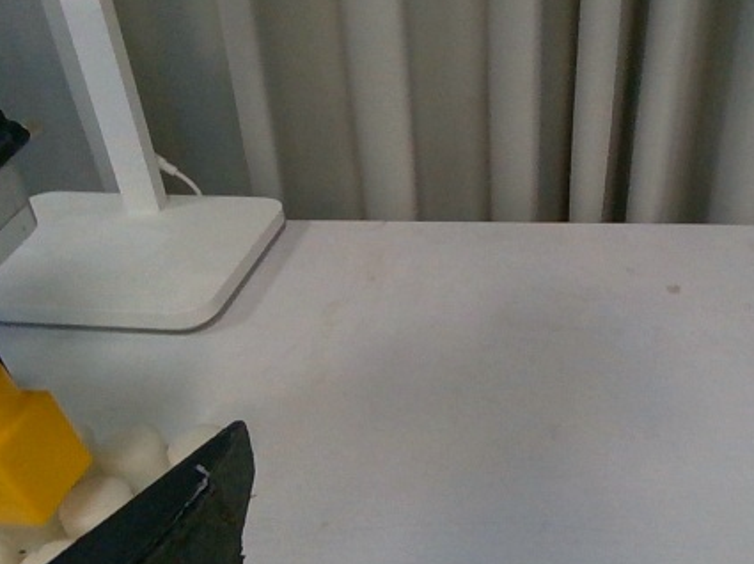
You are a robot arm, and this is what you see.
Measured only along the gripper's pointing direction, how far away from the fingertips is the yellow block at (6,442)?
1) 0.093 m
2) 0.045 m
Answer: 1
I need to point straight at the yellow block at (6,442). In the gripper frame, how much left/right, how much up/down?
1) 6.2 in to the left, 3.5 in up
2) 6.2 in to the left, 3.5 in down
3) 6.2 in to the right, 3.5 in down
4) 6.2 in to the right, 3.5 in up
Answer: 2
